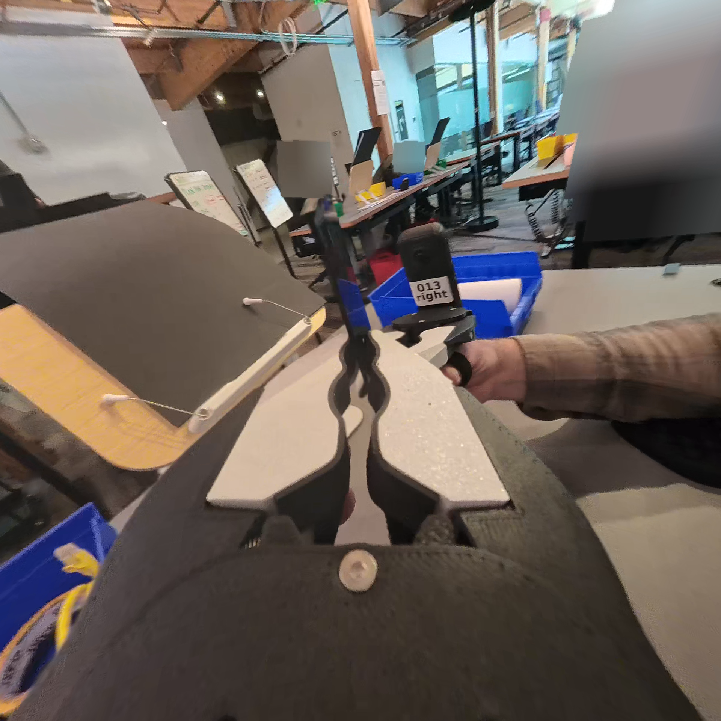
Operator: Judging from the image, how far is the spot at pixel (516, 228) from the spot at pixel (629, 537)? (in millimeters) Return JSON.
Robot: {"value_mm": 3760}
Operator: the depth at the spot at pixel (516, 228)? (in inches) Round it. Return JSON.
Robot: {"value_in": 131}
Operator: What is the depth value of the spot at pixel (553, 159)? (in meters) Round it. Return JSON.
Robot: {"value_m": 1.72}
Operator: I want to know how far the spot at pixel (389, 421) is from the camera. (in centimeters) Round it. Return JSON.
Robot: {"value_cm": 8}
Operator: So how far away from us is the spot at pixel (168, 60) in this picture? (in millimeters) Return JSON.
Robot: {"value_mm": 4864}
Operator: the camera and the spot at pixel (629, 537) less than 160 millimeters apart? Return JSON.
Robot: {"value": false}
